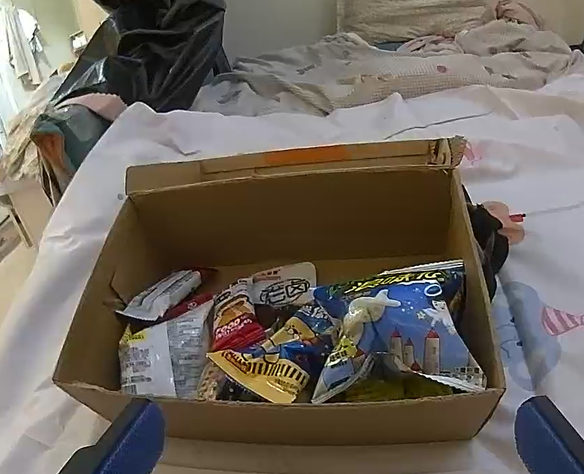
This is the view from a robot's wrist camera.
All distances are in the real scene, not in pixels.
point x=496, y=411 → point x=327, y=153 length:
344 millimetres
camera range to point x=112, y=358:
311 millimetres
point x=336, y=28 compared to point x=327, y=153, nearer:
point x=327, y=153
